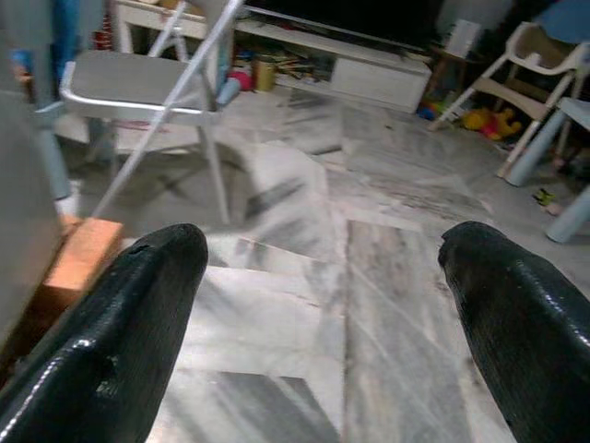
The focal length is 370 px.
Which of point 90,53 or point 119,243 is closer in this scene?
point 119,243

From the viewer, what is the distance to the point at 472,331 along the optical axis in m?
0.086

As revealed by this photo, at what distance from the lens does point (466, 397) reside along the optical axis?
0.901 meters

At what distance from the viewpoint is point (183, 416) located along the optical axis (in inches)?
29.75

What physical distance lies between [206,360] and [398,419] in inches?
17.74

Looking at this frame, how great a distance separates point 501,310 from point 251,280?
3.248 ft

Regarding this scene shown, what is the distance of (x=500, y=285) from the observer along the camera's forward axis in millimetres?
74

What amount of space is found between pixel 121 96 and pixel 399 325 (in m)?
0.924

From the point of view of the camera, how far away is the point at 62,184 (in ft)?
3.647

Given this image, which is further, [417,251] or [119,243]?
[417,251]

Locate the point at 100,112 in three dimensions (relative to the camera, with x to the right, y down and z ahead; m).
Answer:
(-0.457, -0.246, 0.874)

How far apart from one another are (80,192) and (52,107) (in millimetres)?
275

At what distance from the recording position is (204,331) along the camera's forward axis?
0.898 meters

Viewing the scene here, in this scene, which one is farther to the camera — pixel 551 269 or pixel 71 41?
pixel 71 41

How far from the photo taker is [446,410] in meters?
0.867

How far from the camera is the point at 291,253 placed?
114.3 cm

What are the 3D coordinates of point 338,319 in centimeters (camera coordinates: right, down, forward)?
(11.5, 27.3, 99.5)
